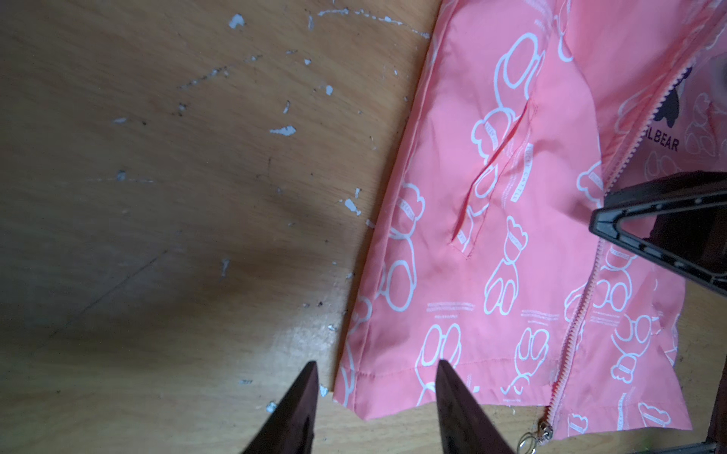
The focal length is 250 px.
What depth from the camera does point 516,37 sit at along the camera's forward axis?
147 mm

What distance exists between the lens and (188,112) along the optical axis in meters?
0.110

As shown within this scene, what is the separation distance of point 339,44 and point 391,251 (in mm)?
106

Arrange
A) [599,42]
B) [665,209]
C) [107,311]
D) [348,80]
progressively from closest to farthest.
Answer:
[107,311] < [348,80] < [665,209] < [599,42]

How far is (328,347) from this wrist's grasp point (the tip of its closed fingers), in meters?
0.052

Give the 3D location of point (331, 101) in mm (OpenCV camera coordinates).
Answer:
(-18, -61, 133)

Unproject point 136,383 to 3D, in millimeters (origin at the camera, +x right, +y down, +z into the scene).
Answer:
(-101, 64, 111)

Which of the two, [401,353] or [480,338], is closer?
[401,353]

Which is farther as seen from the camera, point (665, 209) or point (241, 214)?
point (665, 209)

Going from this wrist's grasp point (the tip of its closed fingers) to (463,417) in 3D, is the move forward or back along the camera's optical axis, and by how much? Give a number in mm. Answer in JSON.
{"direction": "back", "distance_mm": 27}

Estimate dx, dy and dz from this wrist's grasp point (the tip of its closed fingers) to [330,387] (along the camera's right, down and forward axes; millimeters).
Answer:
(-20, 35, 48)

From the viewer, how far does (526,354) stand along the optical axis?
20.1 cm

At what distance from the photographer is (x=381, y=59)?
0.459 ft

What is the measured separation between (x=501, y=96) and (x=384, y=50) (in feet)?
0.242

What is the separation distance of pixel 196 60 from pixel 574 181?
236 millimetres

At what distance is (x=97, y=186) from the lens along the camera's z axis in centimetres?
10.1

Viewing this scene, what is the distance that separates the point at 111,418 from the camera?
109 mm

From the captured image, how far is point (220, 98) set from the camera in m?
0.115

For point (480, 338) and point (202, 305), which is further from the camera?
point (480, 338)

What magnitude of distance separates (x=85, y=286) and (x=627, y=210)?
30.0 cm

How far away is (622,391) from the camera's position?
10.48 inches

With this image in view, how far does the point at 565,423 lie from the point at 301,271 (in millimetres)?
290

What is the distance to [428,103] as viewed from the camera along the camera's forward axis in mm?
139

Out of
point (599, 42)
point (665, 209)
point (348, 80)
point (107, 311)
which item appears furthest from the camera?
point (599, 42)

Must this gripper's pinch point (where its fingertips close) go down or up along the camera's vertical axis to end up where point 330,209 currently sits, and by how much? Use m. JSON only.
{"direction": "up", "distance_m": 0.059}

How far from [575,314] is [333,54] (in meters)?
0.264

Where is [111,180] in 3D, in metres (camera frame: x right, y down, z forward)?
(-0.103, -0.017, 0.102)
